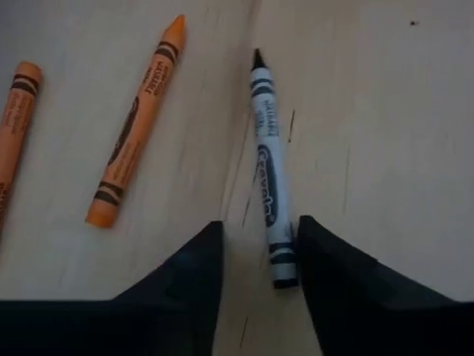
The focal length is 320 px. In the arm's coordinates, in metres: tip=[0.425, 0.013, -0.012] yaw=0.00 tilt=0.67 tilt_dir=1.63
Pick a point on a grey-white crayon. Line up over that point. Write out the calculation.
Grey-white crayon: pixel (270, 168)
Spot straight below the gripper: (261, 233)
Offset right in the picture ≈ 0.003 m
Offset up in the picture ≈ 0.020 m
Picture right, in the arm's axes = (cos(yaw), sin(yaw)) = (cos(0.00), sin(0.00)) = (1.000, 0.000)
Picture up, in the arm's axes = (-sin(yaw), cos(yaw)) = (0.000, 1.000)
Move = offset right × picture right + offset up × picture up = 0.003 × (1.000, 0.000) + 0.020 × (0.000, 1.000) = (0.003, 0.020) m
Goal = tip + move = (0.425, 0.013) + (0.003, 0.020) = (0.428, 0.033) m
Length of the move = √(0.003² + 0.020²) = 0.02022 m
Lined up before moving (within 0.02 m)? 0.02022 ≥ 0.02, so no
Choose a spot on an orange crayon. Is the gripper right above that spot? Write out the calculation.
Orange crayon: pixel (142, 114)
Spot straight below the gripper: (261, 233)
Offset right in the picture ≈ -0.041 m
Offset up in the picture ≈ 0.040 m
Picture right, in the arm's axes = (cos(yaw), sin(yaw)) = (cos(0.00), sin(0.00)) = (1.000, 0.000)
Picture up, in the arm's axes = (-sin(yaw), cos(yaw)) = (0.000, 1.000)
Move = offset right × picture right + offset up × picture up = -0.041 × (1.000, 0.000) + 0.040 × (0.000, 1.000) = (-0.041, 0.040) m
Goal = tip + move = (0.425, 0.013) + (-0.041, 0.040) = (0.384, 0.053) m
Length of the move = √((-0.041)² + 0.040²) = 0.057 m
Lined up (within 0.02 m)? 0.057 ≥ 0.02, so no
